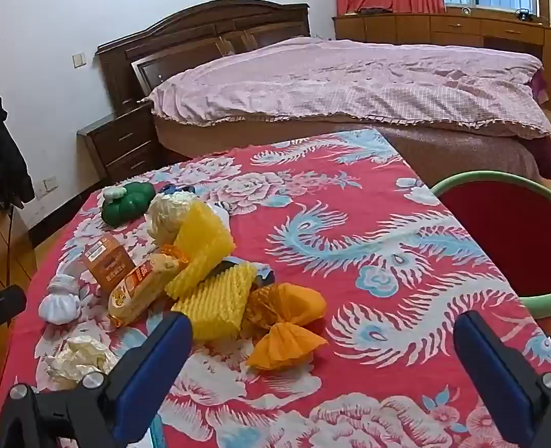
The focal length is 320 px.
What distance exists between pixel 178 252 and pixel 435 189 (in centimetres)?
32.1

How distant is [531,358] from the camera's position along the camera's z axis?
0.147 metres

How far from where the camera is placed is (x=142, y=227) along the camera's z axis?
1.345ft

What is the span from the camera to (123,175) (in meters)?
1.742

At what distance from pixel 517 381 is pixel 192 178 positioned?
502 mm

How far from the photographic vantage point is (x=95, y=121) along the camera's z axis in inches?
70.98

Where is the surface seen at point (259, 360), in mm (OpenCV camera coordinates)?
(-13, 92, 203)

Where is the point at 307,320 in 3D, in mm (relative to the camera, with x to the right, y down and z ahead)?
(22, 69, 219)

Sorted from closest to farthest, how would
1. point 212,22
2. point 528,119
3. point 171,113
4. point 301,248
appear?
point 301,248, point 528,119, point 171,113, point 212,22

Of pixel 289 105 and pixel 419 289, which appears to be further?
pixel 289 105

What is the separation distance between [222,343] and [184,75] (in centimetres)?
203.3

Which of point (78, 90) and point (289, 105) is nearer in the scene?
point (289, 105)

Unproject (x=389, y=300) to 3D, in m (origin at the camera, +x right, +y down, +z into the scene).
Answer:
(0.087, 0.060, 0.228)

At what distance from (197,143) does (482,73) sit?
1.354 metres

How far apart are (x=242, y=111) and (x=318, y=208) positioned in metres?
0.958

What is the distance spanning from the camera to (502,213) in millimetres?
375

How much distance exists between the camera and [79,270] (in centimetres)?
35.1

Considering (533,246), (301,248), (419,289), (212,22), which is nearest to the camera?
(419,289)

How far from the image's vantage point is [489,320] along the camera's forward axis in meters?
0.185

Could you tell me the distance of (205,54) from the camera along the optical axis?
2.107 m

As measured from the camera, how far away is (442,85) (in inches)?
31.69

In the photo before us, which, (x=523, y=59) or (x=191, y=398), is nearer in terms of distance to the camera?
(x=191, y=398)

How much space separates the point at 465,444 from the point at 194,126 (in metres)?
1.554
